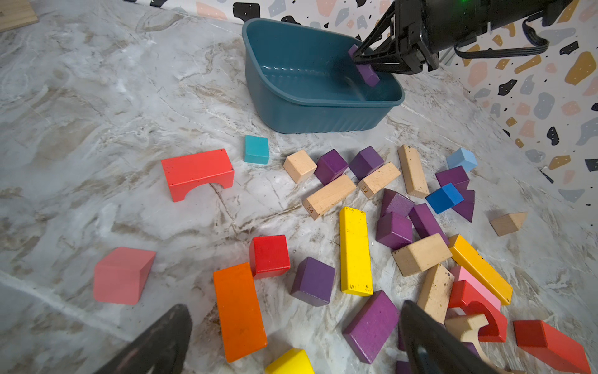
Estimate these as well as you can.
When swapping the purple cube at pixel <368, 331> and the orange block at pixel <241, 325>, which object travels toward the left of the frame: the purple cube at pixel <368, 331> or the orange block at pixel <241, 325>?
Answer:
the purple cube
Starting your eye at the purple cube at pixel <368, 331> in the image and moving it to the orange block at pixel <241, 325>, does your gaze move right or left?
Answer:
left
Under the rule 'ignore the light blue block at pixel <256, 144> unless it is the nearer of it and the orange block at pixel <241, 325> to the lens', is the light blue block at pixel <256, 144> ignored?
Answer:
yes
